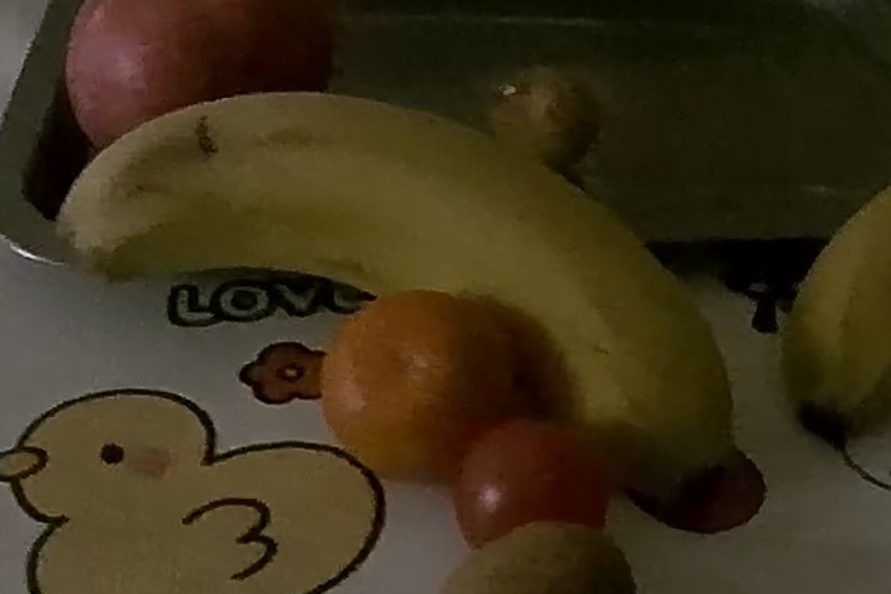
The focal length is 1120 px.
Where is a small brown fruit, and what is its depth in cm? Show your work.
Pixel: (539, 116)
Endpoints: (497, 90), (596, 139)
Size in the image = √((596 - 497)² + (139 - 90)²) = 110 px
True size ≈ 2.8 cm
Distance from the camera = focal length · true size / size in the image = 1120 · 2.8 / 110 = 28.5 cm
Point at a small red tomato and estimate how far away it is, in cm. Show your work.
Pixel: (532, 480)
Endpoints: (452, 493), (604, 467)
Size in the image = √((604 - 452)² + (493 - 467)²) = 154 px
True size ≈ 2.5 cm
Distance from the camera = focal length · true size / size in the image = 1120 · 2.5 / 154 = 18.2 cm
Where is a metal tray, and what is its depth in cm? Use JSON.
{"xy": [767, 86], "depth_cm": 36.0}
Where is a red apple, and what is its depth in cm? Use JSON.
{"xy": [195, 27], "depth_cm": 24.1}
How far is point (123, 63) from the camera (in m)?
0.242
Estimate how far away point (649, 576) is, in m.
0.190
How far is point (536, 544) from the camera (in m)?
0.157
